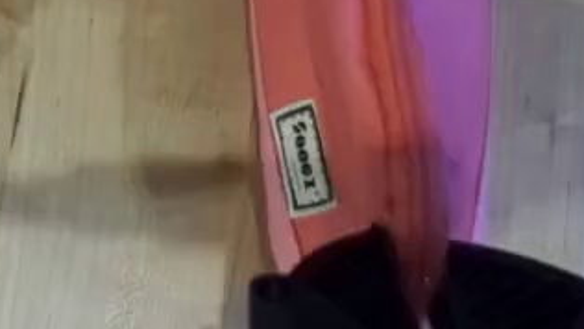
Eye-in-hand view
Query: In three-dimensional space, how far apart are the spot at column 398, row 156 and the spot at column 259, row 235?
1. 51mm 2. 88mm 3. 150mm 4. 30mm
Result: 2
Query: How far back from the lens is the spot at column 37, row 60?
1. 163mm 2. 261mm
Result: 2
Query: What's the depth to the spot at column 119, row 80?
1. 536mm 2. 263mm 3. 129mm 4. 63mm
Result: 2
Query: What's the distance to the spot at column 259, row 235 from the camera position?
1. 181mm 2. 258mm 3. 367mm
Result: 2
Query: Hey, which is nearer the camera, the spot at column 398, row 156 or the spot at column 89, row 76?
1. the spot at column 89, row 76 2. the spot at column 398, row 156
Result: 2
Query: Estimate the true distance between the spot at column 119, row 80 and the spot at column 37, row 60.
1. 15mm 2. 149mm 3. 70mm 4. 33mm
Result: 4
